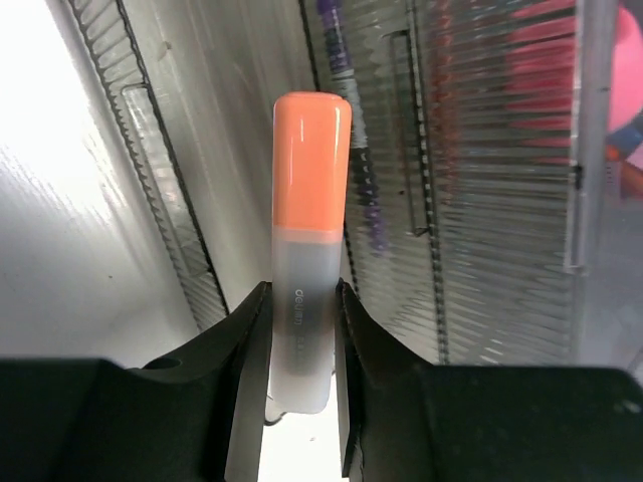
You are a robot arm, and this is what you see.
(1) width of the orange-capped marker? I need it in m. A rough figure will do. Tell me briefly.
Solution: The true width of the orange-capped marker is 0.02 m.
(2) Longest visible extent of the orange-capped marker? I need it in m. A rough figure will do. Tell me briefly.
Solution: The estimate for the length of the orange-capped marker is 0.11 m.
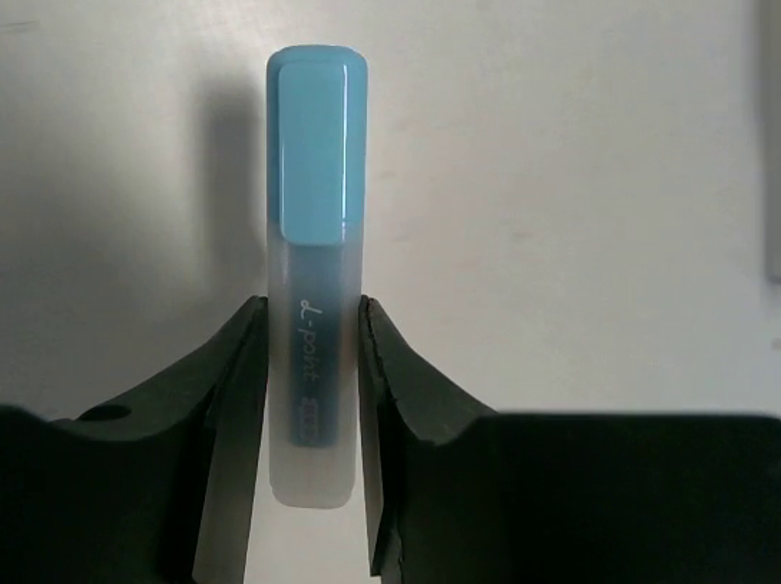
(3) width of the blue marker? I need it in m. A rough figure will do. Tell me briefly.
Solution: The true width of the blue marker is 0.02 m.
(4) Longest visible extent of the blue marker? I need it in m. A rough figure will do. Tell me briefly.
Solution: The estimate for the length of the blue marker is 0.11 m.
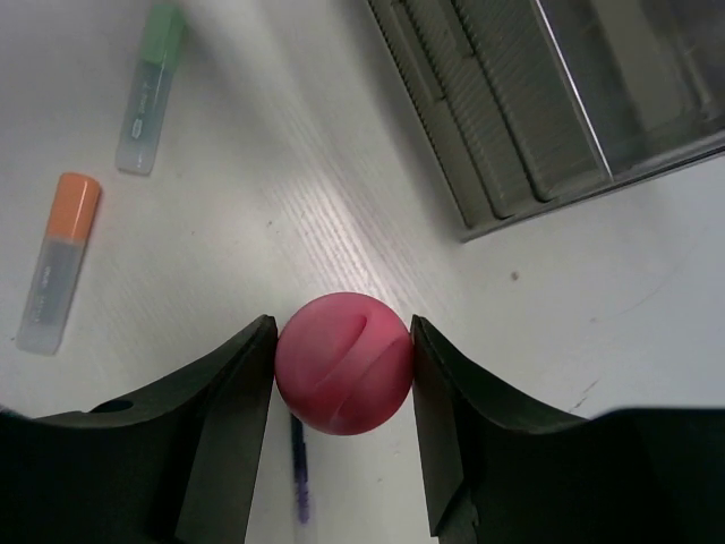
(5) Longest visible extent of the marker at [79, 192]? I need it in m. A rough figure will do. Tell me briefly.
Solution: The estimate for the length of the marker at [79, 192] is 0.12 m.
